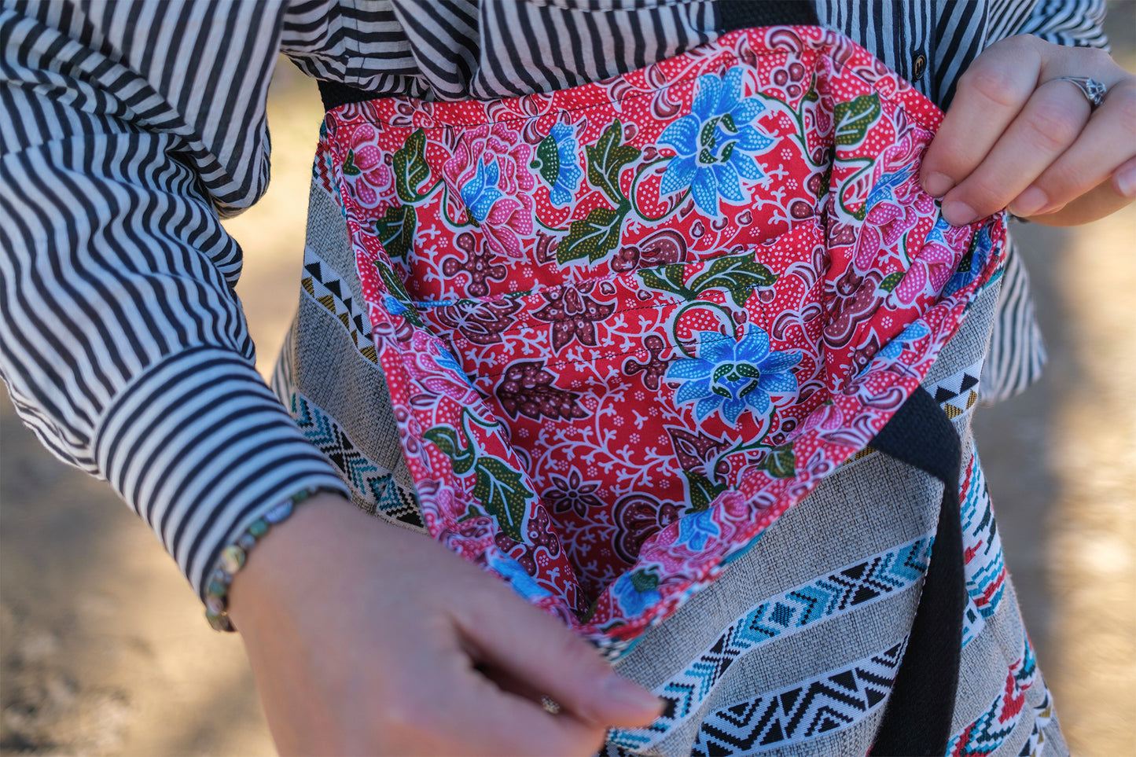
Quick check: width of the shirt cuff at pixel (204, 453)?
6.6 cm.

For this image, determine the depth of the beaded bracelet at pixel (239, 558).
33.6 cm.

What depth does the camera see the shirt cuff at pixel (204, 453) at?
34.9 cm.

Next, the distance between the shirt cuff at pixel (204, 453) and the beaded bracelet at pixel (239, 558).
3.9 cm.

